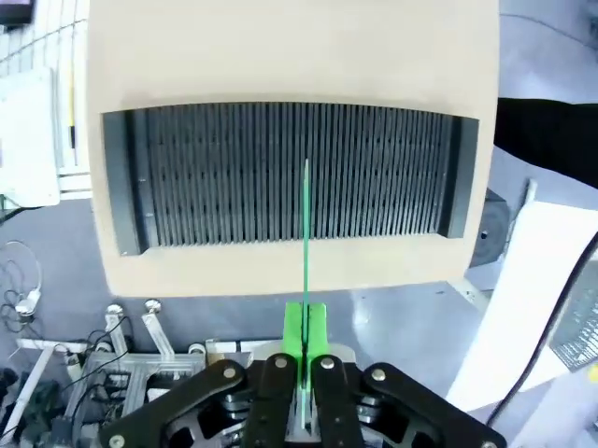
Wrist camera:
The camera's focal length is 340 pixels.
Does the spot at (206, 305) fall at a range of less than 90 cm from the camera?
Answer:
nope
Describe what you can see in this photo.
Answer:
A gripper with bright green fingertips holds a thin green item, seen edge-on, over a black ribbed rack set in a light tan frame. Metal framing and cables are at the lower left, and a white sheet and a dark cable are on the right. A black shape reaches in from the right edge.
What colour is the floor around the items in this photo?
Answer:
Bluish grey
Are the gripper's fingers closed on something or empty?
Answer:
The fingers are closed on a thin green item.
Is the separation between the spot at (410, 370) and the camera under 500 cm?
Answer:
yep
